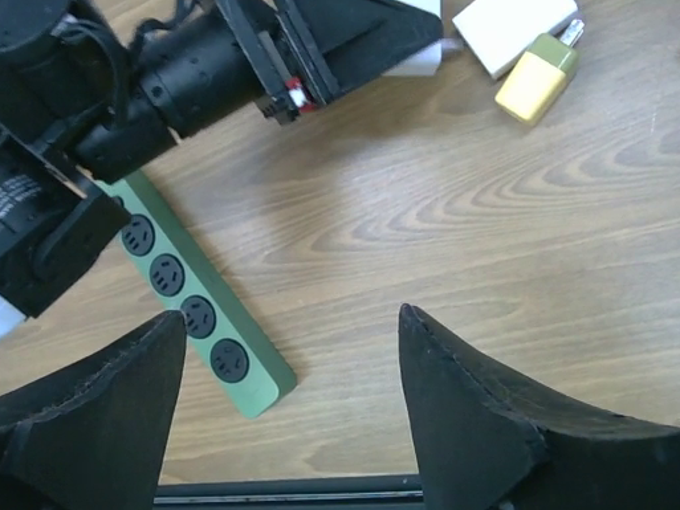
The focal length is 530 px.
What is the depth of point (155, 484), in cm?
12.2
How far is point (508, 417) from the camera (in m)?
0.073
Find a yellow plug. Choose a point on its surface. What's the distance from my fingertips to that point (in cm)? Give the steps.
Where the fingertips would meet: at (290, 322), depth ≈ 14.9 cm
Yellow plug: at (542, 72), depth ≈ 29.6 cm
Forward = object depth − fingertip depth = 29.6 − 14.9 = 14.7 cm
Right of the fingertips ≈ 13.8 cm
Down from the fingertips ≈ -12.3 cm
Total distance = √(forward² + right² + down²) = √(14.7² + 13.8² + (-12.3)²) = 23.6 cm
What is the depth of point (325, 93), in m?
0.268
